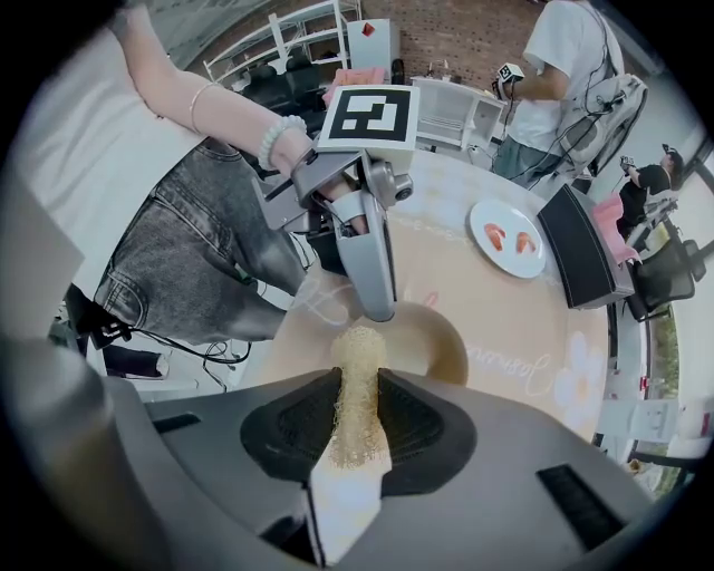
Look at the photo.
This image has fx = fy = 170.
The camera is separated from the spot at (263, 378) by 0.188 m.
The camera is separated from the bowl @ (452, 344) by 0.146 m.
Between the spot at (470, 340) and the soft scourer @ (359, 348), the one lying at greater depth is the spot at (470, 340).
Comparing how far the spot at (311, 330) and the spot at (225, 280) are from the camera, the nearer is the spot at (311, 330).
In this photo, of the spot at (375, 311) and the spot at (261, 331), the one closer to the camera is the spot at (375, 311).
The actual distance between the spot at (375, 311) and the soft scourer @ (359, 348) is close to 0.039 m.
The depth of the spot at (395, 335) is 0.178 m.
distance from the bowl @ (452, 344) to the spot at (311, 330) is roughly 0.160 m
